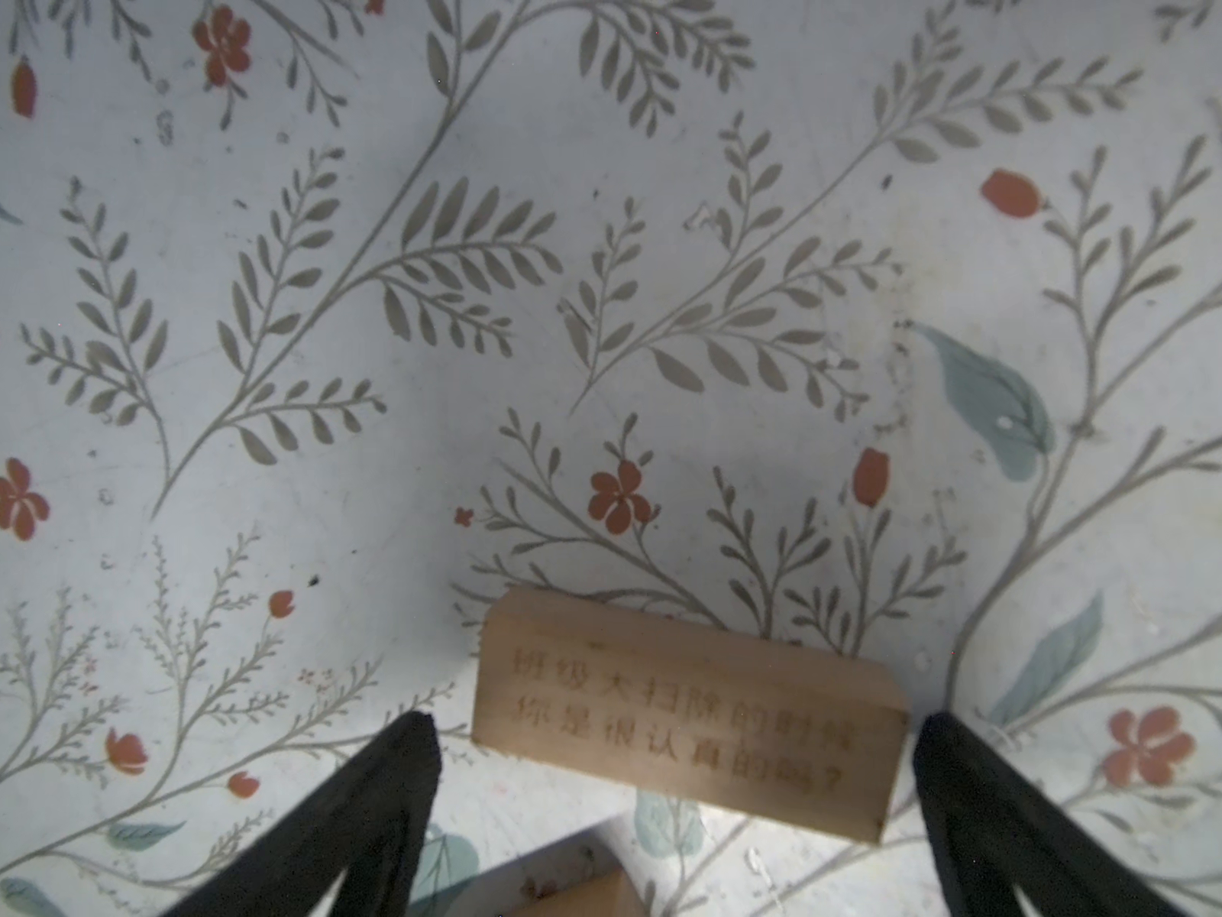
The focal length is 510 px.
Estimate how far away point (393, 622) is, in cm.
11.1
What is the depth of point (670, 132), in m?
0.09
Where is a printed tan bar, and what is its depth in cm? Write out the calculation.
Location: (677, 708)
Edge pixels: (480, 661), (898, 759)
Span in the image = sqrt((898 - 480)^2 + (759 - 661)^2) = 429 px
Physical span: about 7.5 cm
Depth = focal length * physical span / span in the image = 510 * 7.5 / 429 = 8.9 cm
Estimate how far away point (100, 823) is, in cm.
12.7
